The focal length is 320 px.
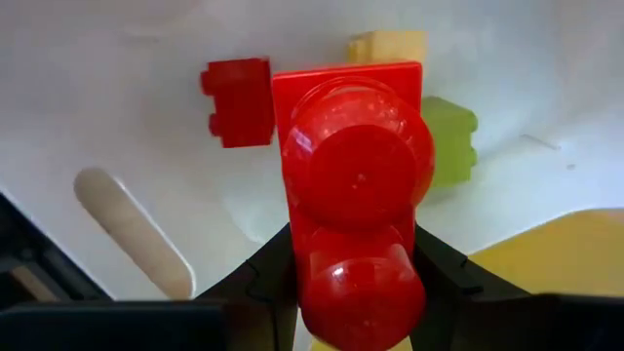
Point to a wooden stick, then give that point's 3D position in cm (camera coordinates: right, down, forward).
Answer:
(132, 229), at (-9.6, 2.7, 16.4)

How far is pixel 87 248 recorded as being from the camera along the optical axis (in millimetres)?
164

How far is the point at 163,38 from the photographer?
5.17 inches

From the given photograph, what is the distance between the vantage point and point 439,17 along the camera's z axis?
0.138 m

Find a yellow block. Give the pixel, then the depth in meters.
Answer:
(390, 44), 0.112 meters

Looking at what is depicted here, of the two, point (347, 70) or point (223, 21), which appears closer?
point (347, 70)

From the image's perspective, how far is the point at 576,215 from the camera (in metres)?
0.176

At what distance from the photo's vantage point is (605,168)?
0.531 ft

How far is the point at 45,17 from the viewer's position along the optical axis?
0.432 feet

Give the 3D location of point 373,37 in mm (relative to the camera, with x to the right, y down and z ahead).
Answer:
(21, -50, 112)

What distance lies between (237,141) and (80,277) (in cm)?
11.5

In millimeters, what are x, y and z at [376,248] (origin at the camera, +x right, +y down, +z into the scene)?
(13, 14, 65)

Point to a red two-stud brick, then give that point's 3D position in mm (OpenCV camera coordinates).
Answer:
(356, 166), at (8, -2, 60)

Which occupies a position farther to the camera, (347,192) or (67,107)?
(67,107)

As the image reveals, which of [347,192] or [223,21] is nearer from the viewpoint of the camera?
[347,192]

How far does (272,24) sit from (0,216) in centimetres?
14.2

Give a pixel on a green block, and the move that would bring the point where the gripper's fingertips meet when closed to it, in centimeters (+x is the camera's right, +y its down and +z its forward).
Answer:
(450,141), offset (4.7, -3.4, 2.1)

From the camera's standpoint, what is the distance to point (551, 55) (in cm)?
14.6

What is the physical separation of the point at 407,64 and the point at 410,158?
23 mm

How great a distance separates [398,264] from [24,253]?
17.5 centimetres

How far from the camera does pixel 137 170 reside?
0.154 metres
